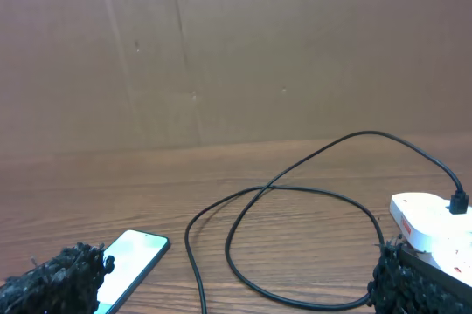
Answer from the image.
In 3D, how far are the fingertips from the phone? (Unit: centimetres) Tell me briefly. 30.7 cm away.
